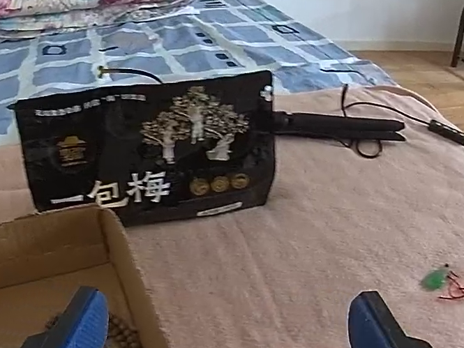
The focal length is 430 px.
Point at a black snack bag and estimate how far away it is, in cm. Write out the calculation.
Location: (151, 152)
Opposite edges: (24, 165), (273, 139)
Size in the image = √((273 − 24)² + (165 − 139)²) = 250 px
Physical size ≈ 23.4 cm
Depth = focal length × physical size / size in the image = 430 × 23.4 / 250 = 40.2 cm
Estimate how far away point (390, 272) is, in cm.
37.3
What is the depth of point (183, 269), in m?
0.38
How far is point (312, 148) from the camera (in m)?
0.55
